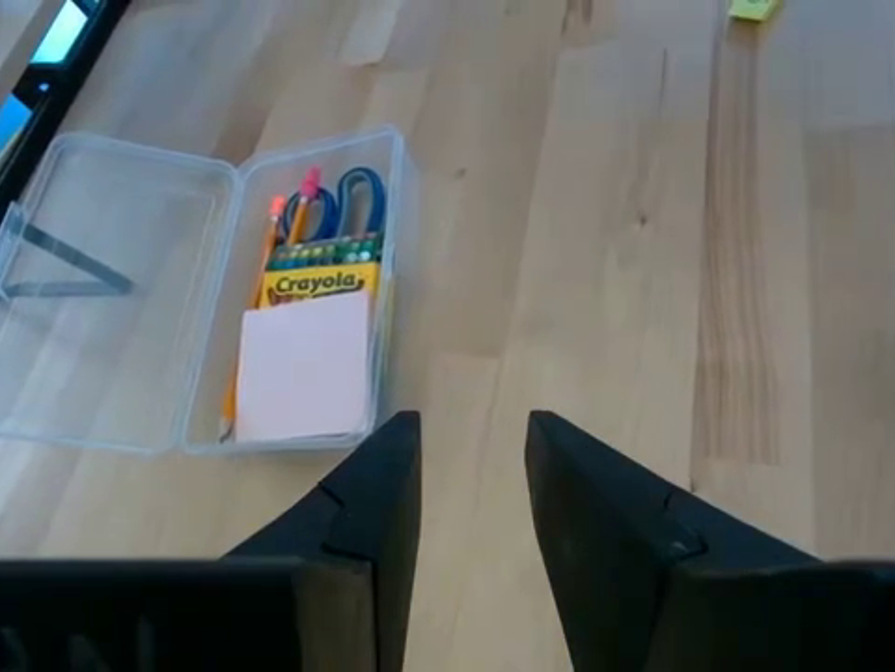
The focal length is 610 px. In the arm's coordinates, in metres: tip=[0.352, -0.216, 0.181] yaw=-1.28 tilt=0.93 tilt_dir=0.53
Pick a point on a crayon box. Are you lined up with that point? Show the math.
Crayon box: at (319, 286)
Where the gripper would land if lowered straight down: (574, 601)
Error right in the picture ≈ -0.116 m
Error up in the picture ≈ 0.165 m
Picture right, in the arm's axes = (cos(yaw), sin(yaw)) = (cos(-1.28), sin(-1.28)) = (0.287, -0.958)
Picture up, in the arm's axes = (-sin(yaw), cos(yaw)) = (0.958, 0.287)
Move = error right · picture right + error up · picture up = -0.116 · (0.287, -0.958) + 0.165 · (0.958, 0.287) = (0.125, 0.158) m
Goal = tip + move = (0.352, -0.216) + (0.125, 0.158) = (0.477, -0.058) m
Length of the move = √(0.125² + 0.158²) = 0.201 m
Lined up (within 0.02 m)? 0.201 ≥ 0.02, so no
